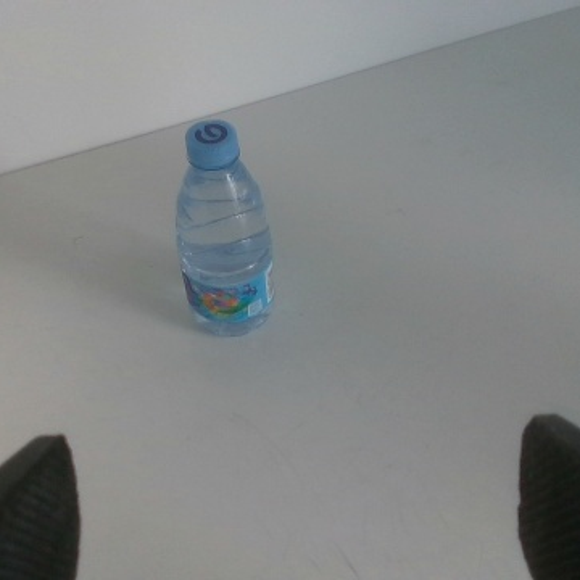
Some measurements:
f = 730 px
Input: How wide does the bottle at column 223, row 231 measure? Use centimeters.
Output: 5.9
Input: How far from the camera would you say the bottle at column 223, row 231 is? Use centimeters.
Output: 45.9
